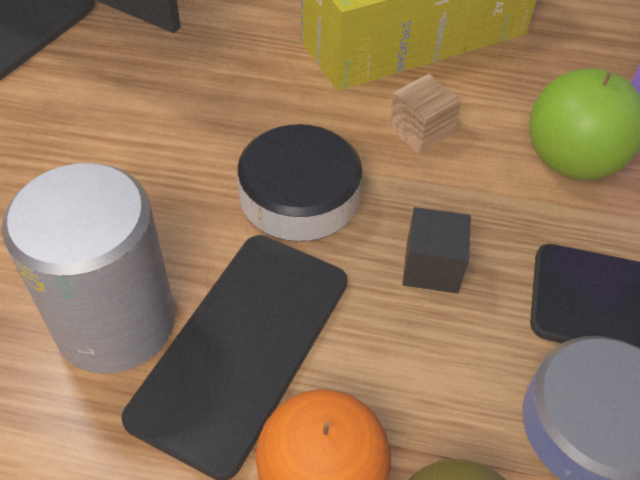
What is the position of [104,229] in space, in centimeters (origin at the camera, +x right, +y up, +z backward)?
(-10.7, 0.5, -36.6)

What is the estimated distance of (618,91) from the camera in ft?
1.630

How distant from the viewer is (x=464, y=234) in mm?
462

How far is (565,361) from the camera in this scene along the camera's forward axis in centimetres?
41.1

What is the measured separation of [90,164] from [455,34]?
34.5 centimetres

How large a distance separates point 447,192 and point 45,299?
0.287 meters

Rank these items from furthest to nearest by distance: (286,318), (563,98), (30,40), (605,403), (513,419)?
(30,40)
(563,98)
(286,318)
(513,419)
(605,403)

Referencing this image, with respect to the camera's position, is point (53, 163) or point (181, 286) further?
point (53, 163)

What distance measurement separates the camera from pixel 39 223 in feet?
1.204

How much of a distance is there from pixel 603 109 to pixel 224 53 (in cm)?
30.9

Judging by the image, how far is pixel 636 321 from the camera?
46.0cm

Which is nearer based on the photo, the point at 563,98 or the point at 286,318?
the point at 286,318

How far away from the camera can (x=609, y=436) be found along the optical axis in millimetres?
385

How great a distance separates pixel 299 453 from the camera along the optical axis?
0.347m

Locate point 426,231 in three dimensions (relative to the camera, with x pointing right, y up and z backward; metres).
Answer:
(0.067, 0.005, -0.462)

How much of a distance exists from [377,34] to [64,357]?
1.081 feet

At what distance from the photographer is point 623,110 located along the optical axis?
1.613 ft
